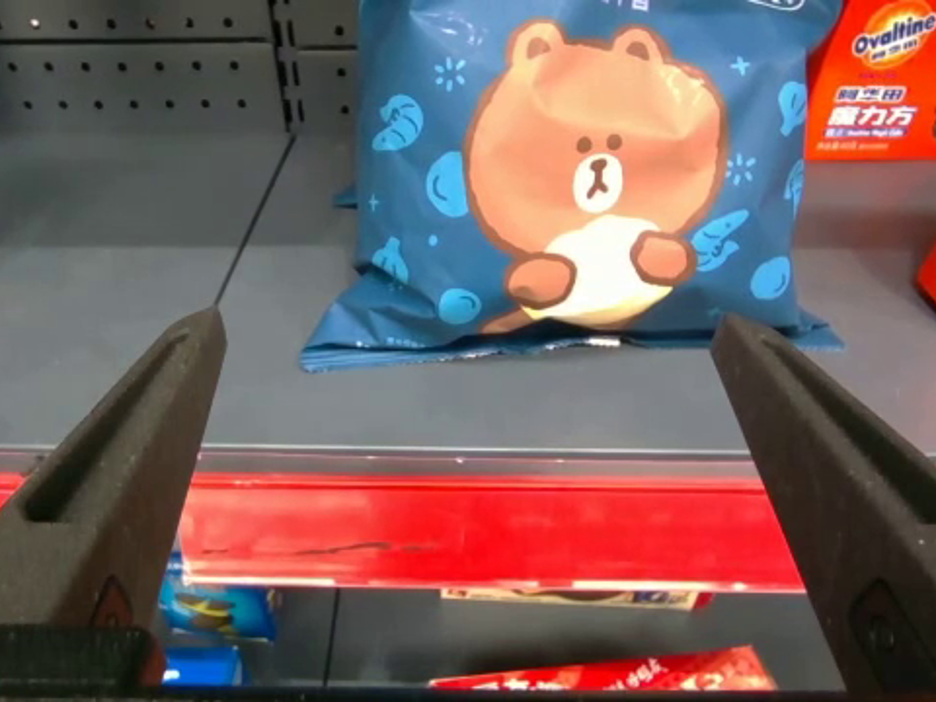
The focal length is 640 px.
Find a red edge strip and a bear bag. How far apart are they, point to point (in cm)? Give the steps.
Red edge strip: pixel (488, 517), depth ≈ 21.5 cm
Bear bag: pixel (589, 176), depth ≈ 20.8 cm
Gap in the image plane ≈ 11.8 cm
Depth gap = 21.5 - 20.8 = 0.7 cm
Total distance = √(gap in the image plane² + depth gap²) = √(11.8² + 0.7²) = 11.8 cm
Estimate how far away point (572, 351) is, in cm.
25.9
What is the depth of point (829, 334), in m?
0.263
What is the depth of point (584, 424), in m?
0.228
